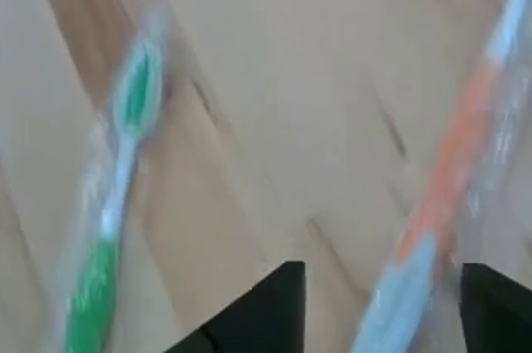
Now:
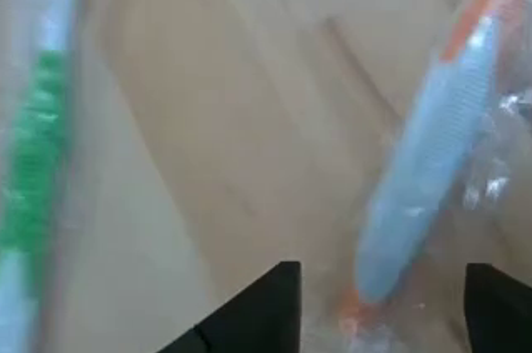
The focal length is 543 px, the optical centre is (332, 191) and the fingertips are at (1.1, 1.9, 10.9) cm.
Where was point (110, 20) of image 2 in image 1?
[150, 217]
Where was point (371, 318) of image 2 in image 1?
out of view
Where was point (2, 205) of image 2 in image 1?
out of view
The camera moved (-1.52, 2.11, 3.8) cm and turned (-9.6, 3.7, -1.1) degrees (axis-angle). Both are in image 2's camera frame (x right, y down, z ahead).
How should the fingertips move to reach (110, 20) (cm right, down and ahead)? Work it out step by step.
In image 1: (150, 217)
Lens distortion: small
With the camera's turn undone = (150, 217) rotated by (9.6, -3.7, 1.1) degrees = (109, 121)
Disparity in y = 121 - 20 = 101 px
Pixels from centre = 121 - 191 = -70 px
Depth = (focal length * move down - pixels from centre * move ahead) / disparity = (543 * 2.11 - (-70) * 3.8) / 101 = (1145.73 - (-266)) / 101 = 1411.73 / 101 = 14.0 cm
Right of the camera = (x - centre x) * depth / focal length = (110 - 332) * 14.0 / 543 = -5.7 cm
Down from the camera = (y - centre y) * depth / focal length = (20 - 191) * 14.0 / 543 = -4.4 cm
Offset = (right, down, depth) - fingertips = (-5.7, -4.4, 14.0) - (1.1, 1.9, 10.9) = (-6.8, -6.3, 3.1) cm
Between the fingers? no
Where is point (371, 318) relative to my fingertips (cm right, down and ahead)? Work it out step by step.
In image 1: out of view, so can't triangulate
Depth by eye ≈ 11.8 cm
Right of the camera = (x - centre x) * depth / focal length = (371 - 332) * 11.8 / 543 = 0.8 cm
Down from the camera = (y - centre y) * depth / focal length = (318 - 191) * 11.8 / 543 = 2.8 cm
Offset = (right, down, depth) - fingertips = (0.8, 2.8, 11.8) - (1.1, 1.9, 10.9) = (-0.3, 0.9, 0.9) cm
Between the fingers? maybe
